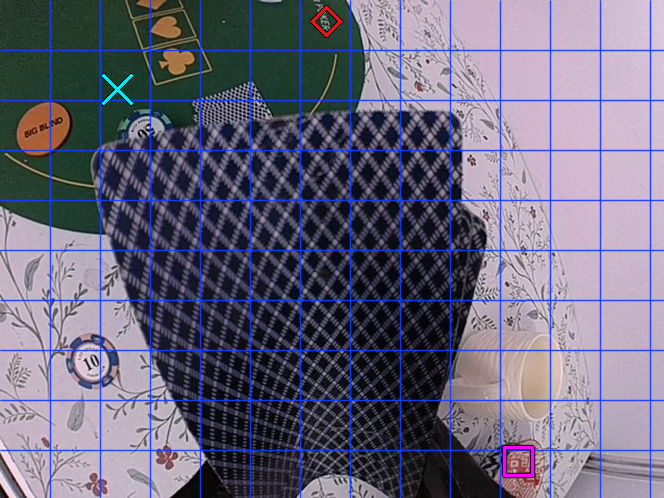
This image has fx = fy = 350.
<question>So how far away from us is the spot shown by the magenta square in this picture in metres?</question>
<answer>Its depth is about 0.337 m.</answer>
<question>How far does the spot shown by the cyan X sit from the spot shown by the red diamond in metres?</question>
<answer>Straight line: 0.251 m.</answer>
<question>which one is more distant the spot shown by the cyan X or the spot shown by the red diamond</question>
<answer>I think the spot shown by the red diamond.</answer>
